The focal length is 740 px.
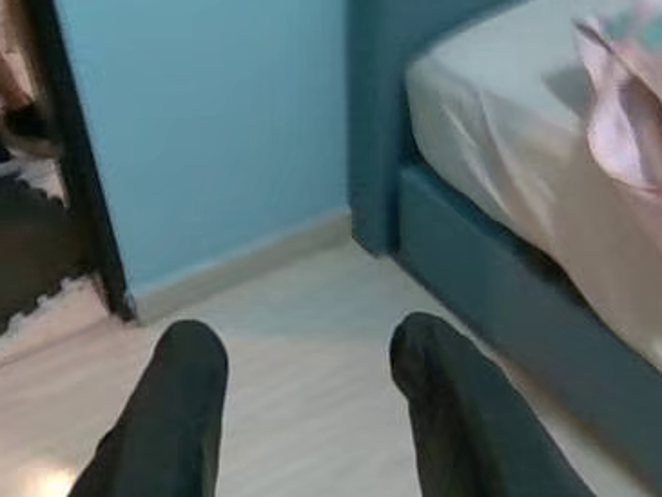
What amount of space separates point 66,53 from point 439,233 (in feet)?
1.849

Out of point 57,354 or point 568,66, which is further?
point 57,354

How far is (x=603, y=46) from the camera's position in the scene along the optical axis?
2.599 ft

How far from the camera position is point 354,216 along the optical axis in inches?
49.52

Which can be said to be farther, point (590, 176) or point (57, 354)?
point (57, 354)

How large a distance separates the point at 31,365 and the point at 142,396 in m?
1.135

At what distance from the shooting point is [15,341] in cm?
115.3

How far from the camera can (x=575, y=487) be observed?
0.074 m

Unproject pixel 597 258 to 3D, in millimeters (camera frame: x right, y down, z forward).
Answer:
(279, 10, 811)

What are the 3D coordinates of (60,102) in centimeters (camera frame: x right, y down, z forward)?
(-34.4, -18.6, 90.6)

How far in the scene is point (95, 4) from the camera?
855mm

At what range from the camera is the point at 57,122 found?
36.49 inches

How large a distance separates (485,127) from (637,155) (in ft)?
0.728

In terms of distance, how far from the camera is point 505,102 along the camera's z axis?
0.876 metres

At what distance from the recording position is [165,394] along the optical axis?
0.266ft

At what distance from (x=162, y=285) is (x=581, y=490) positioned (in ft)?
3.687

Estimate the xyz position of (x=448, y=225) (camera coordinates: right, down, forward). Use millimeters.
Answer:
(161, -32, 1049)

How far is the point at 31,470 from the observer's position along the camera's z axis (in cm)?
97.2

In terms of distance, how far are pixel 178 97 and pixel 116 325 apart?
0.407 m

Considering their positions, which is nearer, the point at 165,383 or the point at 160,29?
the point at 165,383

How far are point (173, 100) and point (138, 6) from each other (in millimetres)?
142

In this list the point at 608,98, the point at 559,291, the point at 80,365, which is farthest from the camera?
the point at 80,365

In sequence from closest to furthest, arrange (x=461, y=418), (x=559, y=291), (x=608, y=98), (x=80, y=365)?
(x=461, y=418) → (x=608, y=98) → (x=559, y=291) → (x=80, y=365)
